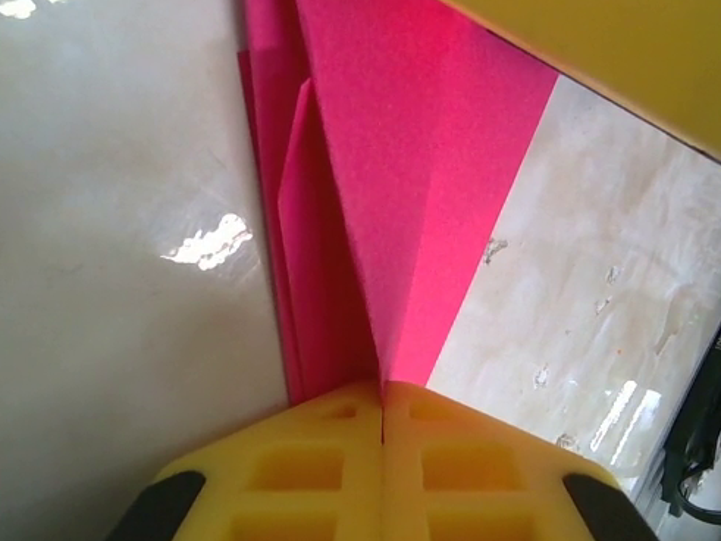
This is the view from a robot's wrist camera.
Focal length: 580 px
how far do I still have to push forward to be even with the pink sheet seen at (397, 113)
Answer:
Approximately 0.4 inches
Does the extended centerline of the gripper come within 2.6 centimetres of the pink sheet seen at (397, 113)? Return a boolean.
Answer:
False
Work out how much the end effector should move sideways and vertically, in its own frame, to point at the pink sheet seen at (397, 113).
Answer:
0.1 inches to the right, 1.9 inches up
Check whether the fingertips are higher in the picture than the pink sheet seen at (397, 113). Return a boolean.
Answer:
False
